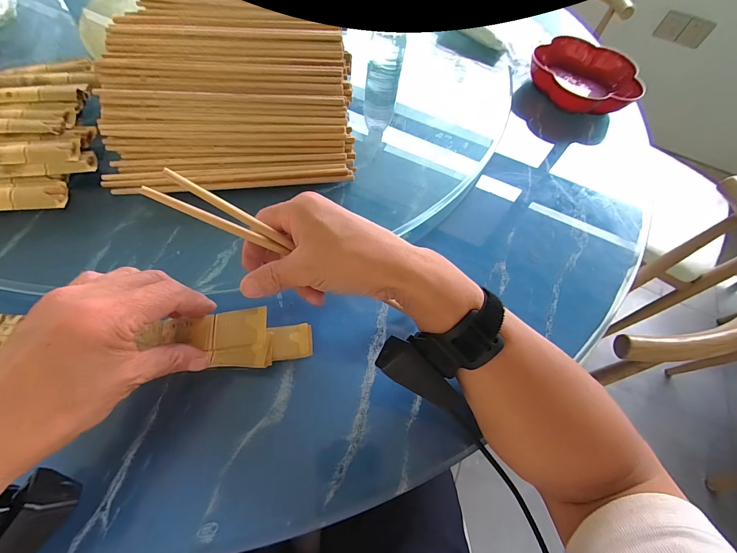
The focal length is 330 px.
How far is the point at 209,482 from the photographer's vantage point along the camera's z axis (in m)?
0.266

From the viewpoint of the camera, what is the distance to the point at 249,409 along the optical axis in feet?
0.961

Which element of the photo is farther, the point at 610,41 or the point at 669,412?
the point at 610,41

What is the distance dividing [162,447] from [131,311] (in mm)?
139

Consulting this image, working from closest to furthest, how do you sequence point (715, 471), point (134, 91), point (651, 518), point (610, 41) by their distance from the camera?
point (651, 518) → point (134, 91) → point (715, 471) → point (610, 41)

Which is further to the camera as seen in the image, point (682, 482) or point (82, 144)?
point (682, 482)

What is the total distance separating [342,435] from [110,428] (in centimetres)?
22.5

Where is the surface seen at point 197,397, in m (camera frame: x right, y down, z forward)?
(-0.150, 0.107, 0.293)

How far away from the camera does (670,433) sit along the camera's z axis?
3.485ft

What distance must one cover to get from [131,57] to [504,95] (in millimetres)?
551

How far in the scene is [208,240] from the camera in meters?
0.361

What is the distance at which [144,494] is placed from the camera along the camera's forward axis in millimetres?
258

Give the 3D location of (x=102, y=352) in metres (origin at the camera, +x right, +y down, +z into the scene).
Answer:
(-0.155, 0.044, 0.194)

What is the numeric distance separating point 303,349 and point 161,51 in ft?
1.167

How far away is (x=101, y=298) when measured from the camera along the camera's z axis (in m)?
0.199

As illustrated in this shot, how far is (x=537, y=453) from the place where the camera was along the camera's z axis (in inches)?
9.67

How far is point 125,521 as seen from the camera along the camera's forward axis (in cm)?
25.0

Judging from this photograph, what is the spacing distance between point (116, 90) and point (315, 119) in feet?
0.671

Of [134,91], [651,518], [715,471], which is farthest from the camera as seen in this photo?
[715,471]

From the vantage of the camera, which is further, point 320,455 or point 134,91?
point 134,91

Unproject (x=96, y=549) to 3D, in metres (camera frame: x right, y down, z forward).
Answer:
(-0.195, 0.196, 0.240)

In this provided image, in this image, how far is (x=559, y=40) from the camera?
593 mm

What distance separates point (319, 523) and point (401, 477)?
7.3 cm
